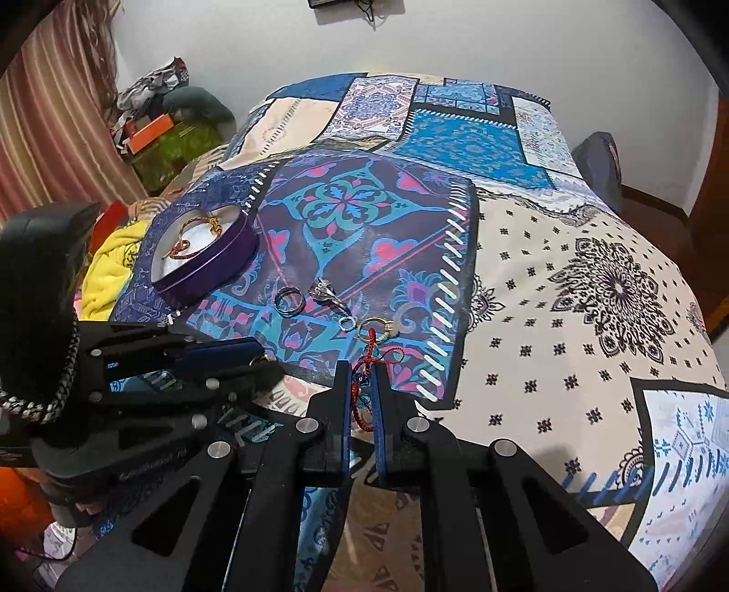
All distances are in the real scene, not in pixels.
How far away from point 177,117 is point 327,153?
151.0 cm

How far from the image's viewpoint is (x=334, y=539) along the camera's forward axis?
0.100m

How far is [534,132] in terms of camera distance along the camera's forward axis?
0.411 meters

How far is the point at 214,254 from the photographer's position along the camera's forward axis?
7.64 inches

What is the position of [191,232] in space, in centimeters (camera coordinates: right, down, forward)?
(-15.4, -6.4, 22.6)

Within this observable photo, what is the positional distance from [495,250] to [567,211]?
0.447 feet

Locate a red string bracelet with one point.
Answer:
[365,364]

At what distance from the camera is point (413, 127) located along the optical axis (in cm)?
46.1

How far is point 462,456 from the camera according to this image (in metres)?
0.062

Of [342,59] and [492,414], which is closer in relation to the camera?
[492,414]

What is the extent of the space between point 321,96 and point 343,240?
574 mm

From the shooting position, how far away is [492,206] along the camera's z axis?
0.632ft

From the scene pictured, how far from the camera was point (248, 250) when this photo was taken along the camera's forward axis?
0.725ft

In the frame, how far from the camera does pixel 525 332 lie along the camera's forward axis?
0.422ft

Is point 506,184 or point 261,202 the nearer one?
point 261,202

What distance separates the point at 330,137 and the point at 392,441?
534mm

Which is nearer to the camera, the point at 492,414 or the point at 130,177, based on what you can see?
the point at 492,414

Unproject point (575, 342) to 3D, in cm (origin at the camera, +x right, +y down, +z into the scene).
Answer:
(10.4, 1.9, 10.2)
